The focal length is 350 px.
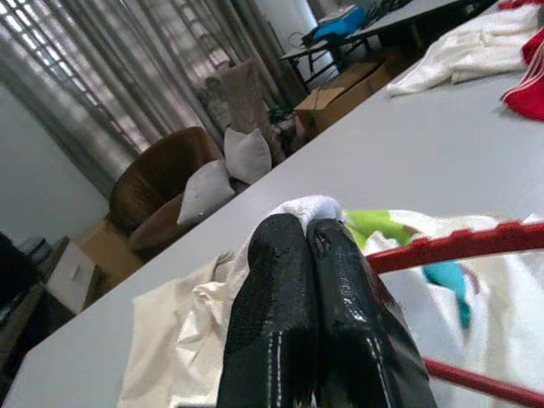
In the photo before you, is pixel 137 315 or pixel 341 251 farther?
pixel 137 315

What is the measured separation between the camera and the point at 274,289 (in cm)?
6.3

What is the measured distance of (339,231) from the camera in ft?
0.267

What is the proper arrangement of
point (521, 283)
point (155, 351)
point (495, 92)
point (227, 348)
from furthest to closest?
point (495, 92) → point (155, 351) → point (521, 283) → point (227, 348)

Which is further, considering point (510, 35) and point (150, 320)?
point (510, 35)

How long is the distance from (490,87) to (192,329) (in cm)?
56.1

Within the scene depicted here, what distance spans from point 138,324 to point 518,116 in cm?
54.7

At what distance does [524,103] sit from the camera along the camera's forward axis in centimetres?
43.5

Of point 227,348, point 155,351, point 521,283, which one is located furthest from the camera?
point 155,351

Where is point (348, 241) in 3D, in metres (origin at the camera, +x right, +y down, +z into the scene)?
(0.016, 0.009, 0.078)

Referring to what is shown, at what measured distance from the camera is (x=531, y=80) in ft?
1.489

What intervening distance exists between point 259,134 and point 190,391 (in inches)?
47.31

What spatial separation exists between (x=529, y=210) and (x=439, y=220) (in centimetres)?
8.1

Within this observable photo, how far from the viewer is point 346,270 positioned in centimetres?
6.7

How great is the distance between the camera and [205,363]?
0.312 meters

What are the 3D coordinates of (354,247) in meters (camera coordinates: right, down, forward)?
(0.017, 0.010, 0.076)

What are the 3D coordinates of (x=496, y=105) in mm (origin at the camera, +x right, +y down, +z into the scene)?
(317, -139, 491)

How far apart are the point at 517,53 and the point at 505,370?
1.751 feet

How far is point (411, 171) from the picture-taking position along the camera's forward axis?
1.548 ft

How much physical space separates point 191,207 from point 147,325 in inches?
39.91

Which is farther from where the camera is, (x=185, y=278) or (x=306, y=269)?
(x=185, y=278)

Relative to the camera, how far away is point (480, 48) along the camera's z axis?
61.1 cm

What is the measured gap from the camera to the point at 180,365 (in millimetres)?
322
